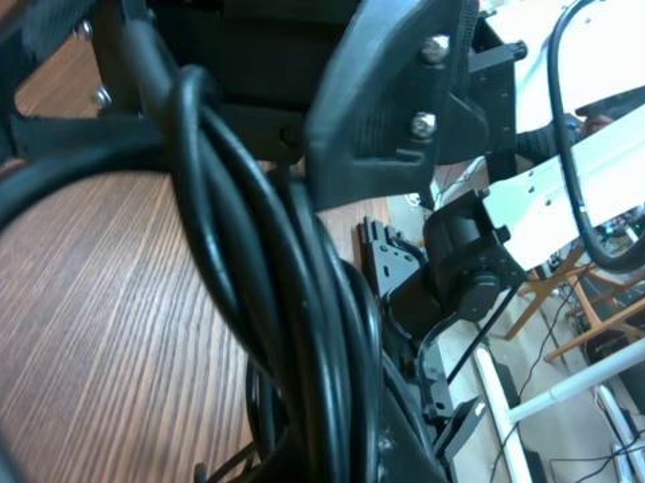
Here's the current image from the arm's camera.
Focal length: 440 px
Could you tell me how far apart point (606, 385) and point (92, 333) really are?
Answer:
Approx. 2575mm.
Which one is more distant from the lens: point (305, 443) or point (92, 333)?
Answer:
Point (92, 333).
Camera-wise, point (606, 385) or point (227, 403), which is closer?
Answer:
Point (227, 403).
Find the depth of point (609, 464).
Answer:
Approx. 1814mm.
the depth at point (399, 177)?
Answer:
Approx. 116mm.
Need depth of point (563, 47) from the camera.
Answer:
Approx. 215mm.
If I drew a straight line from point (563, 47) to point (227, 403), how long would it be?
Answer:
Approx. 307mm.
